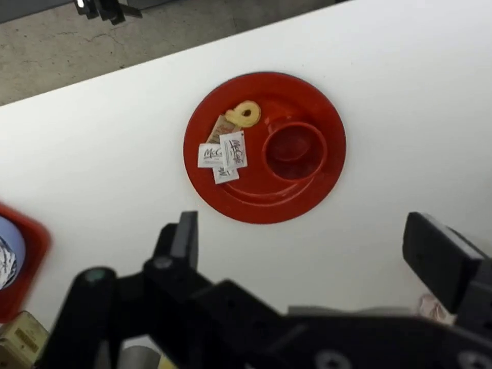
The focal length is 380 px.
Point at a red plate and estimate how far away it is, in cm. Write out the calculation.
Pixel: (259, 210)
Edges: (183, 147), (345, 147)
Apparent size = 345 − 183 = 162 px
Physical size ≈ 26.3 cm
Depth = focal length × physical size ÷ apparent size = 380 × 26.3 ÷ 162 = 61.7 cm
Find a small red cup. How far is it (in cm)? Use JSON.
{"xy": [294, 151], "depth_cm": 61.1}
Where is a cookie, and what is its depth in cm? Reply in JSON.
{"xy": [245, 114], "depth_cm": 59.4}
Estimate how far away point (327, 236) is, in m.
0.677
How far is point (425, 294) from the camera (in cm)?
70.5
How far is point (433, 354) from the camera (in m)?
0.084
